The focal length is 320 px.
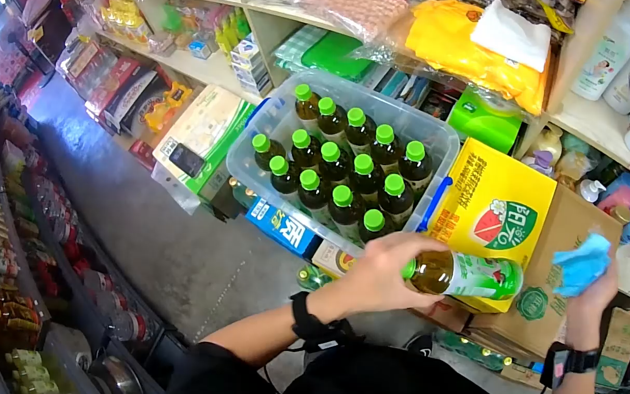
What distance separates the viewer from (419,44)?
1.745ft

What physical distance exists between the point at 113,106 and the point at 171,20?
559 mm

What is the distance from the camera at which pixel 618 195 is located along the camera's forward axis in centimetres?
53.0

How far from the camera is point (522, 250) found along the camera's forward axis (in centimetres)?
45.5

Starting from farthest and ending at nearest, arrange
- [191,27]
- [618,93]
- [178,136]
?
1. [191,27]
2. [178,136]
3. [618,93]

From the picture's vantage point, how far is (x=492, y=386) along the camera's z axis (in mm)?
1104

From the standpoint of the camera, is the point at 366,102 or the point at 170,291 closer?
the point at 366,102

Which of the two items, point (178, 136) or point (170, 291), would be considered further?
point (170, 291)

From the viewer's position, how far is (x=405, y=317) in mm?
1444

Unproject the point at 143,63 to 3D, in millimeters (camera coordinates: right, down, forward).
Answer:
(-1023, -732, 1539)

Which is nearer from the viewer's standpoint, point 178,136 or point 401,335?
point 178,136

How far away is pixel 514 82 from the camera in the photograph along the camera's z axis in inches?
17.71

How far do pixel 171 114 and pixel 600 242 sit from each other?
135.9 centimetres

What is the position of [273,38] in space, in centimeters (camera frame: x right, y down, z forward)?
(-14.0, -48.3, 89.1)

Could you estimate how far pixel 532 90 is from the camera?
0.441 m

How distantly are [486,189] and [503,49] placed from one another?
0.848 ft

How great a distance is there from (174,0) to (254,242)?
1.252 meters

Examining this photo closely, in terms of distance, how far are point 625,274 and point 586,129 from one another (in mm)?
574

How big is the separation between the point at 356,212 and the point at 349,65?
46.5cm

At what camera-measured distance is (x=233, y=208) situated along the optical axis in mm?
1161

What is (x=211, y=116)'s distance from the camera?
1.011 metres

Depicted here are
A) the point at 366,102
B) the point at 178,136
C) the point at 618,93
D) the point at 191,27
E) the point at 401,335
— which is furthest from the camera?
the point at 401,335

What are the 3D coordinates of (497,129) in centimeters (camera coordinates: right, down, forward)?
(37.8, -13.6, 57.3)
